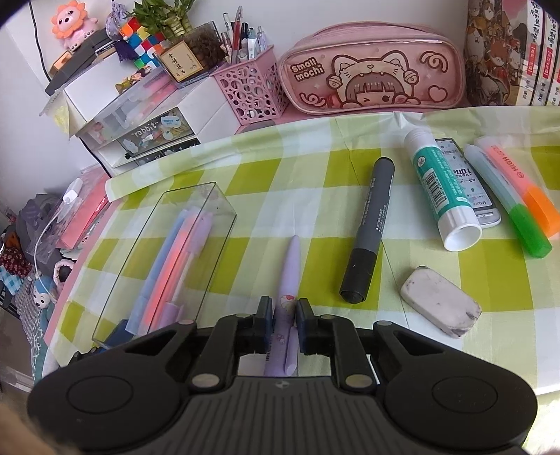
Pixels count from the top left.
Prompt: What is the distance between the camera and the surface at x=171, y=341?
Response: Roughly 72 mm

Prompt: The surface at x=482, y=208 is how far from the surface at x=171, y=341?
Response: Roughly 211 mm

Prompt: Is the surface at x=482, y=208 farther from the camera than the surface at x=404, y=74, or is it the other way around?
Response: The surface at x=404, y=74

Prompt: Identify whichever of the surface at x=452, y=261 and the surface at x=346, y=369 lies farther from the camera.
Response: The surface at x=452, y=261

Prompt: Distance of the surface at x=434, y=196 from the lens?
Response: Roughly 157 mm

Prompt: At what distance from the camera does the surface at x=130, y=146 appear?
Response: Roughly 335 mm

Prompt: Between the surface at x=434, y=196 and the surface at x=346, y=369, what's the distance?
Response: Roughly 147 mm

